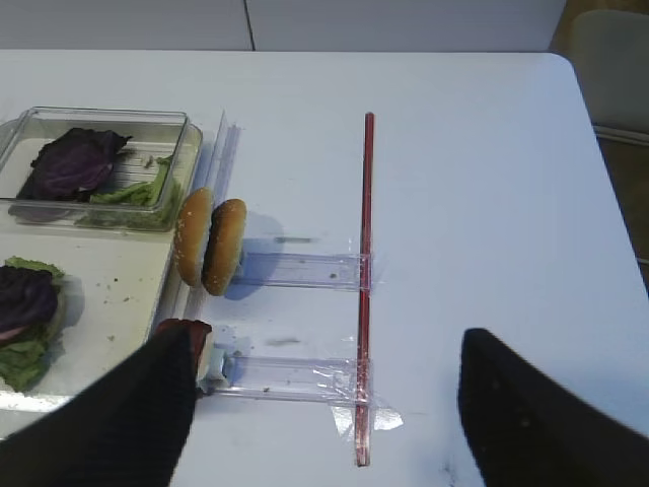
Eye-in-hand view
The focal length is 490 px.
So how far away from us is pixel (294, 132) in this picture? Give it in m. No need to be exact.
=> The depth is 0.61 m.
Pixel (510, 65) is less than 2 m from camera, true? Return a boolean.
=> true
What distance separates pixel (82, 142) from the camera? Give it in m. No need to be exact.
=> About 0.57 m from the camera.
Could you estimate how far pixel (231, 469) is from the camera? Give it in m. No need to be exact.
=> Estimated at 0.41 m.
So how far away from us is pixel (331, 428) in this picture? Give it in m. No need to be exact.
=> Around 0.42 m.
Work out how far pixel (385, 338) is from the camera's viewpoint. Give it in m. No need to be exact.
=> It's roughly 0.46 m from the lens.
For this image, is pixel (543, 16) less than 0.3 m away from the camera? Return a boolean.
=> false
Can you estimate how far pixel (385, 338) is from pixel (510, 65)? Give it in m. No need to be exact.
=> Estimated: 0.42 m.
